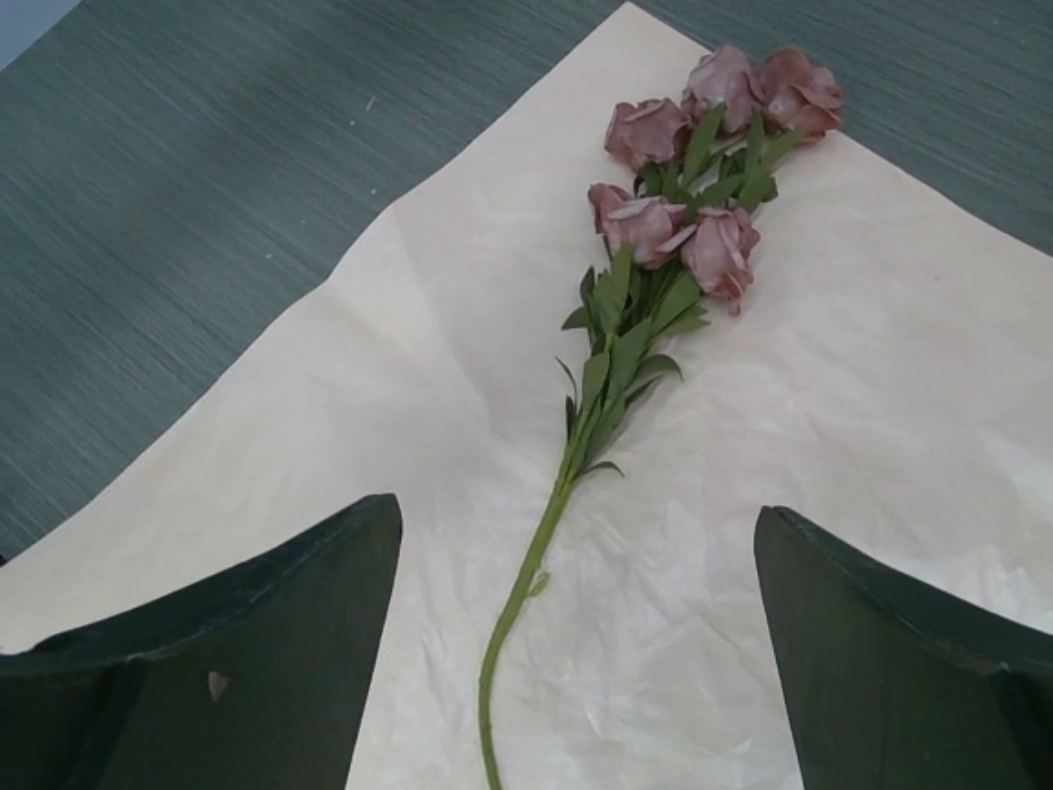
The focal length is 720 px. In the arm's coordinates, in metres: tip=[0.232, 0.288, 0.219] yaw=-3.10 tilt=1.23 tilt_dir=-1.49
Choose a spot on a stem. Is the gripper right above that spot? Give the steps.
Stem: at (561, 493)
Going straight down, the gripper lands at: (629, 621)
Offset right in the image: about -0.032 m
Offset up in the image: about 0.060 m
Image right, in the arm's axes = (cos(yaw), sin(yaw)) = (cos(-3.10), sin(-3.10)) = (-0.999, -0.042)
Image up, in the arm's axes = (-sin(yaw), cos(yaw)) = (0.042, -0.999)
Move = offset right * image right + offset up * image up = -0.032 * (-0.999, -0.042) + 0.060 * (0.042, -0.999) = (0.034, -0.059) m
New position = tip + move = (0.232, 0.288) + (0.034, -0.059) = (0.266, 0.229) m
Length of the move = sqrt(0.034^2 + (-0.059)^2) = 0.068 m
Lined up (within 0.02 m)? 0.068 >= 0.02, so no
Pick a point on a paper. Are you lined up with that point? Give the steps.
Paper: at (922, 384)
Going straight down, the gripper lands at: (629, 621)
Offset right in the image: about 0.149 m
Offset up in the image: about 0.115 m
Image right, in the arm's axes = (cos(yaw), sin(yaw)) = (cos(-3.10), sin(-3.10)) = (-0.999, -0.042)
Image up, in the arm's axes = (-sin(yaw), cos(yaw)) = (0.042, -0.999)
Move = offset right * image right + offset up * image up = 0.149 * (-0.999, -0.042) + 0.115 * (0.042, -0.999) = (-0.144, -0.121) m
New position = tip + move = (0.232, 0.288) + (-0.144, -0.121) = (0.088, 0.167) m
Length of the move = sqrt((-0.144)^2 + (-0.121)^2) = 0.188 m
Lined up (within 0.02 m)? 0.188 >= 0.02, so no
